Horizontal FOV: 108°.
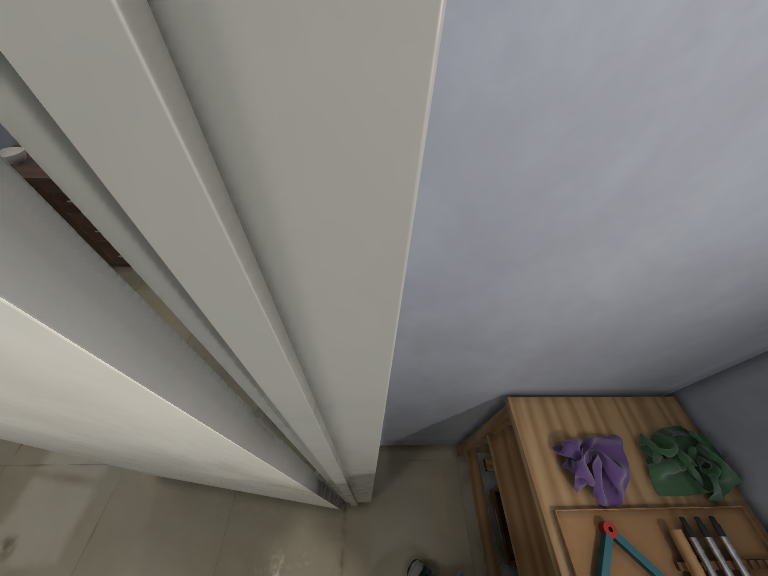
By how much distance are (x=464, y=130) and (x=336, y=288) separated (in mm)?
282

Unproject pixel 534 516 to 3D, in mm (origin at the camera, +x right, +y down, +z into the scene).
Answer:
(543, 825, 1003)

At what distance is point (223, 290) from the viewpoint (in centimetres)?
12.2

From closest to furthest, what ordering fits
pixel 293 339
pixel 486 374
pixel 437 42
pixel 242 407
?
pixel 437 42 < pixel 293 339 < pixel 242 407 < pixel 486 374

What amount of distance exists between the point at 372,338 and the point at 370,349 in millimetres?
15

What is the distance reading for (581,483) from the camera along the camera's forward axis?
782 mm

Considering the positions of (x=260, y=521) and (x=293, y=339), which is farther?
(x=260, y=521)

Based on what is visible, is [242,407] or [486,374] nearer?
[242,407]

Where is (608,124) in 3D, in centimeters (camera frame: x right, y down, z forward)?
(25.8, -18.8, 31.9)

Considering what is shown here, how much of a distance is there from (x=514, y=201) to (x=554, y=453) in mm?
849

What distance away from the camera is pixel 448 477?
148.8 centimetres

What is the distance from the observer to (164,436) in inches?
11.80

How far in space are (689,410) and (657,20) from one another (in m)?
1.24

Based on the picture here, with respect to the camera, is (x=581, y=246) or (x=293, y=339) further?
(x=581, y=246)

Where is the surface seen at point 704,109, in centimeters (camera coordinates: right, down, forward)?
(35.6, -19.8, 30.9)

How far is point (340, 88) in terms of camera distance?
0.08m

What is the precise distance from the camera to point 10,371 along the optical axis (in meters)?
0.18

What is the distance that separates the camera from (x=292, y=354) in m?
0.18

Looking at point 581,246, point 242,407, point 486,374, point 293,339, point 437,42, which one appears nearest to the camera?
point 437,42

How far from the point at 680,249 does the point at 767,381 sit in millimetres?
698

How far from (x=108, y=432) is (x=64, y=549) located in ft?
5.69

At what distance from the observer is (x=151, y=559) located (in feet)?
4.06

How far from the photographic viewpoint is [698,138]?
0.33 metres
